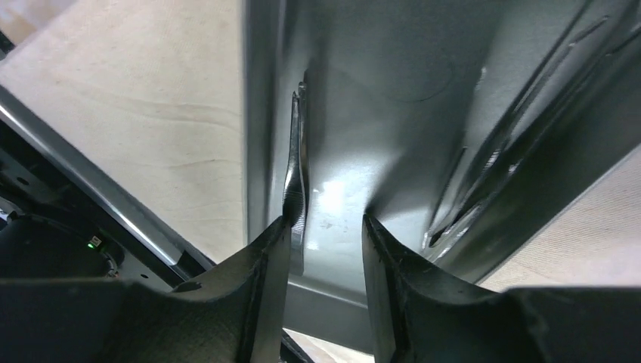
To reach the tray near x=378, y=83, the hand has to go right.
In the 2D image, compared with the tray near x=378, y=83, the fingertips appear lower.
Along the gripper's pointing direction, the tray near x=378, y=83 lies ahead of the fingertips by 8 mm.
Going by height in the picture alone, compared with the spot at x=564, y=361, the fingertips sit higher.
